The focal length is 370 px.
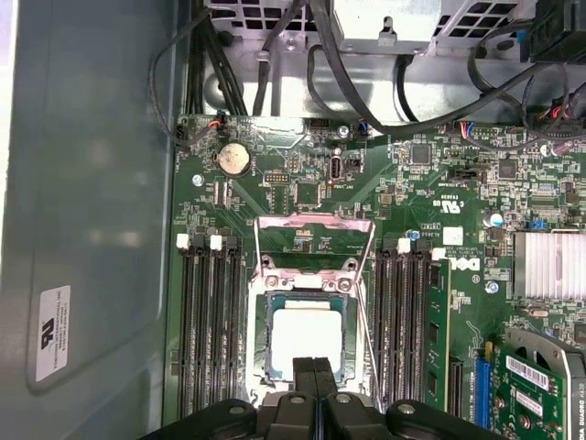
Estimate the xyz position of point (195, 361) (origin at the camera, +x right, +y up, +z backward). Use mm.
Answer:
(-61, -87, -230)

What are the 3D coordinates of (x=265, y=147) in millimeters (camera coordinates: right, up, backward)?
(-17, 50, -240)

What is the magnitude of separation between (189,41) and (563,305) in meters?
0.311

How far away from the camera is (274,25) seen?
242mm

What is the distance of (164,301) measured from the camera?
0.232m

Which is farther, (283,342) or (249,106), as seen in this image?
(249,106)

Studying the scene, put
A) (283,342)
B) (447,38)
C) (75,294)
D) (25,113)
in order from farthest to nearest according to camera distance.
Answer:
1. (447,38)
2. (283,342)
3. (75,294)
4. (25,113)

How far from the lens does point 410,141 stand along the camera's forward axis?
0.240 meters

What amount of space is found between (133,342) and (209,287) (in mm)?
57

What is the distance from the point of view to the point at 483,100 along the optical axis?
0.737 ft

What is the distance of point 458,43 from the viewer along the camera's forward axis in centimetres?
25.4

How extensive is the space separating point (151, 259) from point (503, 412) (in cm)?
22.4

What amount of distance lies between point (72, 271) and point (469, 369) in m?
0.233

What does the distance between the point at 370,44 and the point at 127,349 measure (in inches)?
7.51

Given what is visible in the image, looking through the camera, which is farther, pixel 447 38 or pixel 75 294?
pixel 447 38

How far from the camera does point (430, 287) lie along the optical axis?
0.739 feet

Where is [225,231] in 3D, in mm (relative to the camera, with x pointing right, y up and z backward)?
(-42, -5, -237)

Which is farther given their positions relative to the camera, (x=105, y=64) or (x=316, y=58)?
(x=316, y=58)

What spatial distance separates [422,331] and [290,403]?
0.499 ft

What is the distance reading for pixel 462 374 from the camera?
0.225 metres

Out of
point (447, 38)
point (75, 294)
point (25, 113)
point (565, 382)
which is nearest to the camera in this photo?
point (25, 113)

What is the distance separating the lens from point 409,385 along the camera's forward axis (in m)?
0.231

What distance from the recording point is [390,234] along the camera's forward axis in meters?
0.237
